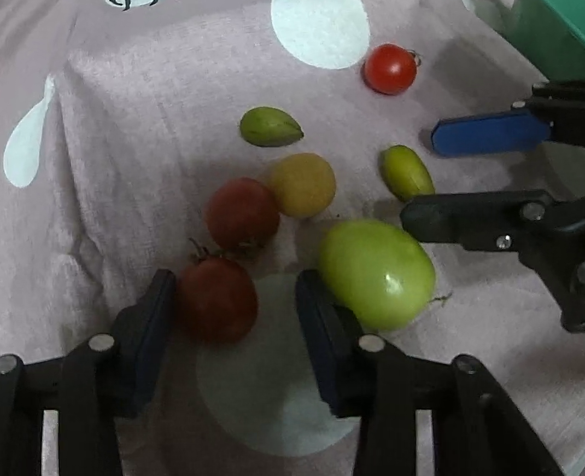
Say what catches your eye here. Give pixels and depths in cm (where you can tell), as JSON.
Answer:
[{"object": "yellow-orange fruit", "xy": [302, 185], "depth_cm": 12.8}, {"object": "green bowl", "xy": [567, 24]}, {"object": "pink dotted cloth", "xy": [141, 100], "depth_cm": 14.7}, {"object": "dark red tomato", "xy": [217, 299], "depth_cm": 10.3}, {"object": "big green tomato", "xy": [375, 274], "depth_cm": 10.3}, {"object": "bright red tomato", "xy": [389, 69], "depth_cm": 16.2}]

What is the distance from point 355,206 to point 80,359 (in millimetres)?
121

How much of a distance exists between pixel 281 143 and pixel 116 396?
0.416ft

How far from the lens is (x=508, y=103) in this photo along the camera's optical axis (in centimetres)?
16.1

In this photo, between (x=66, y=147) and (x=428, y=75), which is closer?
(x=66, y=147)

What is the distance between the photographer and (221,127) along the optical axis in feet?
0.51

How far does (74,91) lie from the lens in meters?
0.13

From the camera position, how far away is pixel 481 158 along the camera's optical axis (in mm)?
156

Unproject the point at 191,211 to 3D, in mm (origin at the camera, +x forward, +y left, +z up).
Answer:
(135, 42, 11)

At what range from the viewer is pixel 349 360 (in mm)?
79

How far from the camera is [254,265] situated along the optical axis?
132 millimetres

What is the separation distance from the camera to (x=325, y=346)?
0.09 m

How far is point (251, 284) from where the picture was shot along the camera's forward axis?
11.2 centimetres

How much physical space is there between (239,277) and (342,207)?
0.06m

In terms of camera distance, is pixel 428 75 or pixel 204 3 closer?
pixel 428 75

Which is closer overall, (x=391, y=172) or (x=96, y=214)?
(x=96, y=214)

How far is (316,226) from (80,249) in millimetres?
93

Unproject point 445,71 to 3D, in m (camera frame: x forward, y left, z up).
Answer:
(0.177, -0.101, 0.099)
